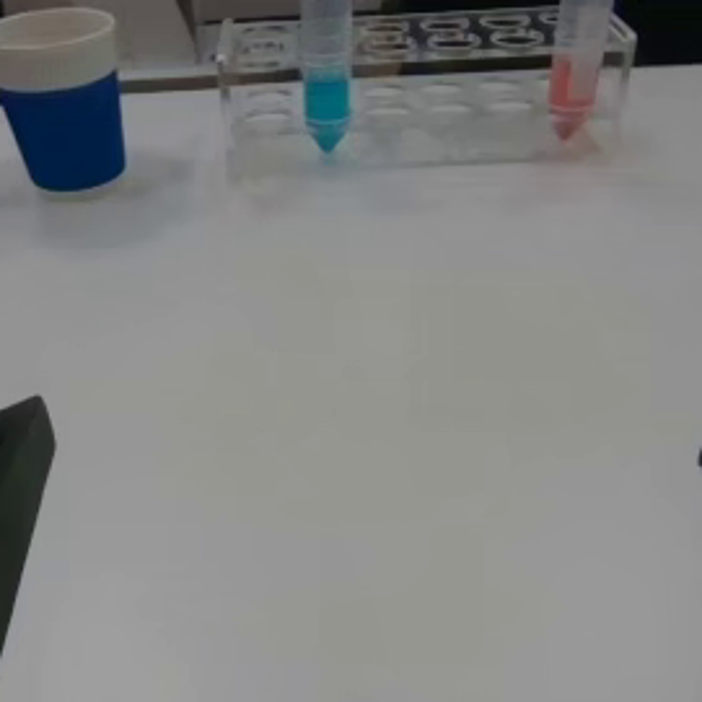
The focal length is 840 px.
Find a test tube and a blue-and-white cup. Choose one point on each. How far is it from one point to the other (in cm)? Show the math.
Test tube: pixel (568, 79), depth ≈ 48.8 cm
Blue-and-white cup: pixel (63, 154), depth ≈ 48.2 cm
Gap in the image plane ≈ 29.8 cm
Depth gap = 48.8 − 48.2 = 0.6 cm
Straight-line distance = √(gap in the image plane² + depth gap²) = √(29.8² + 0.6²) = 29.8 cm
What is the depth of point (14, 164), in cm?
54.9
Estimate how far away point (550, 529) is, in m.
0.29
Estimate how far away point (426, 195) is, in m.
0.49
